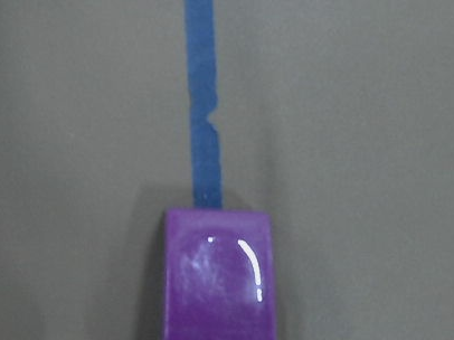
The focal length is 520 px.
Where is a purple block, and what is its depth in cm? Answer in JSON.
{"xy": [219, 318], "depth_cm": 14.2}
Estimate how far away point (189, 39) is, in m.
0.177
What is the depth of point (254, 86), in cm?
17.7
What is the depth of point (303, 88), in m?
0.177
